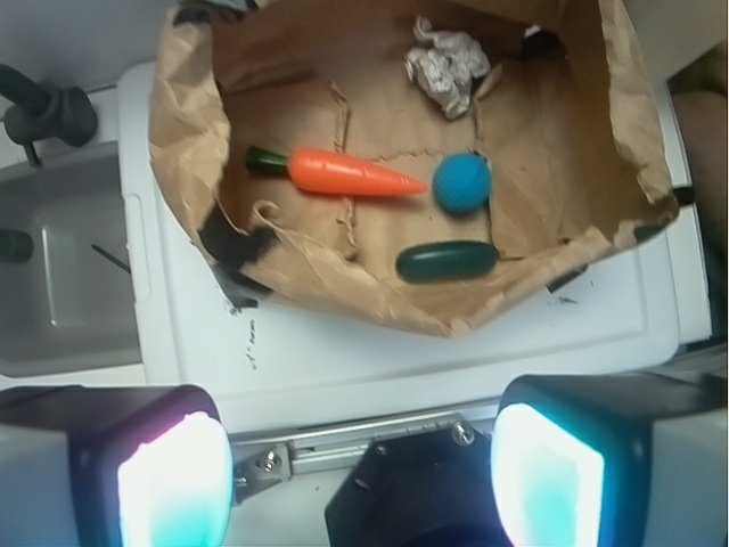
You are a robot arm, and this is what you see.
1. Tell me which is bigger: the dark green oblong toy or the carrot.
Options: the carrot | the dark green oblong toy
the carrot
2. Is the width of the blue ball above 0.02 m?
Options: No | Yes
Yes
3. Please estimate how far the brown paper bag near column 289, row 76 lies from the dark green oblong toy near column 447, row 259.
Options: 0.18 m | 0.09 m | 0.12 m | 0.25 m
0.18 m
